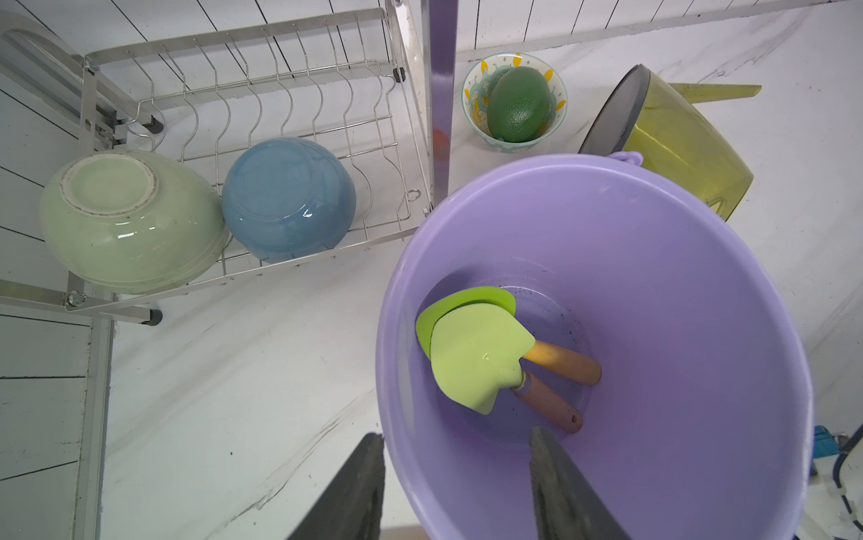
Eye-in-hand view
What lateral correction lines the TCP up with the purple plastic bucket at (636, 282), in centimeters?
13.4 centimeters right
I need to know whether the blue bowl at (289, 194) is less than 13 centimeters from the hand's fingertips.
nope
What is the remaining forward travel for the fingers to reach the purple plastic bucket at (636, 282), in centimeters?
12.6 centimeters
